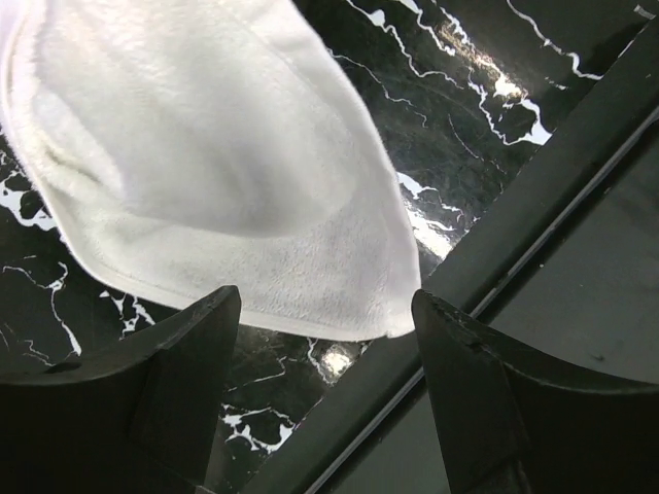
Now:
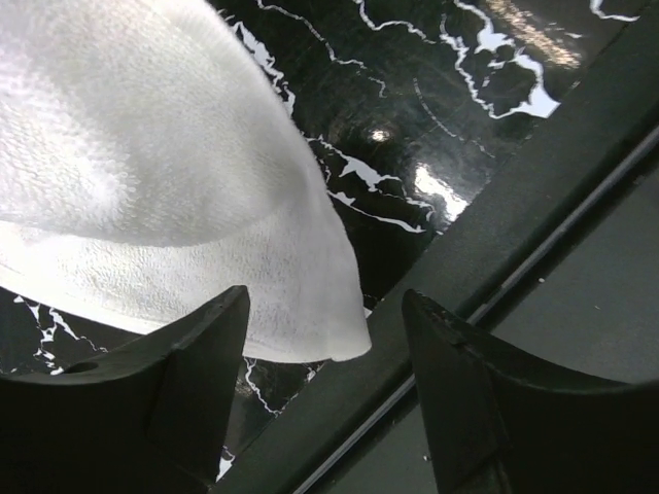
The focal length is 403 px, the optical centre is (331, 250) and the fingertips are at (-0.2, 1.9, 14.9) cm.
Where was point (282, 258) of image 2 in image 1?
[345, 253]
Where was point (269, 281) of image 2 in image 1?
[334, 272]
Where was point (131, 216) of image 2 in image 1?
[227, 209]
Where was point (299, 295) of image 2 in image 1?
[361, 283]
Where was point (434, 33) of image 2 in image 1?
[463, 81]
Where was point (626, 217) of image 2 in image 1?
[599, 217]
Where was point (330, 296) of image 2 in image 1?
[391, 281]
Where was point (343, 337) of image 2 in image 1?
[401, 314]
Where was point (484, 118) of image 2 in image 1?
[499, 145]
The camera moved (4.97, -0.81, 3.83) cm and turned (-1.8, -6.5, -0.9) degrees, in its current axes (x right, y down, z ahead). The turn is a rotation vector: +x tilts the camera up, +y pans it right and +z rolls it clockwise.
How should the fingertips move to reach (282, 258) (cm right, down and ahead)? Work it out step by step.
Match in image 1: (345, 253)
Lens distortion: small
Without the rotation = (345, 253) rotated by (1.8, 6.5, 0.9) degrees = (391, 241)
Disparity in x = 391 − 282 = 109 px
Pixels from centre = 391 − 331 = 60 px
Depth = (focal length × move right − pixels from centre × move ahead) ÷ disparity = (403 × 4.97 − 60 × 3.83) ÷ 109 = (2002.91 − 229.8) ÷ 109 = 1773.11 ÷ 109 = 16.3 cm
Right of the camera = (x − centre x) × depth ÷ focal length = (282 − 331) × 16.3 ÷ 403 = -2.0 cm
Down from the camera = (y − centre y) × depth ÷ focal length = (258 − 250) × 16.3 ÷ 403 = 0.3 cm
From the fingertips = (right, down, depth) − fingertips = (-2.0, 0.3, 16.3) − (-0.2, 1.9, 14.9) = (-1.8, -1.6, 1.4) cm
Would closing now pinch that exact spot? no
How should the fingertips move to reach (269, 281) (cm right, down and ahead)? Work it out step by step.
Match in image 1: (334, 272)
Lens distortion: small
Without the rotation = (334, 272) rotated by (1.8, 6.5, 0.9) degrees = (380, 260)
Disparity in x = 380 − 269 = 111 px
Pixels from centre = 380 − 331 = 49 px
Depth = (focal length × move right − pixels from centre × move ahead) ÷ disparity = (403 × 4.97 − 49 × 3.83) ÷ 111 = (2002.91 − 187.67) ÷ 111 = 1815.24 ÷ 111 = 16.4 cm
Right of the camera = (x − centre x) × depth ÷ focal length = (269 − 331) × 16.4 ÷ 403 = -2.5 cm
Down from the camera = (y − centre y) × depth ÷ focal length = (281 − 250) × 16.4 ÷ 403 = 1.3 cm
From the fingertips = (right, down, depth) − fingertips = (-2.5, 1.3, 16.4) − (-0.2, 1.9, 14.9) = (-2.3, -0.6, 1.5) cm
Would closing now pinch that exact spot? maybe
